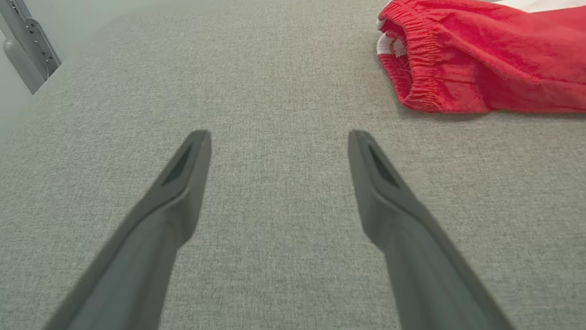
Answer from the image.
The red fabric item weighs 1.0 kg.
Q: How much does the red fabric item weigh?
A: The red fabric item weighs 1.0 kg.
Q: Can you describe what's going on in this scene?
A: A robot gripper's two dark grey fingers reach in over a plain grey woven surface, with nothing held between them. A piece of red fabric with a gathered edge and some white parts lies at the upper right. Part of a grey metal piece shows in the upper left corner.
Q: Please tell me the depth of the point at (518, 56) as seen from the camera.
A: 229 mm
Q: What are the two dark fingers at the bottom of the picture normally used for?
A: They are used to grasp and hold objects.
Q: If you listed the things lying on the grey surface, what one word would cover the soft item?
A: Fabric
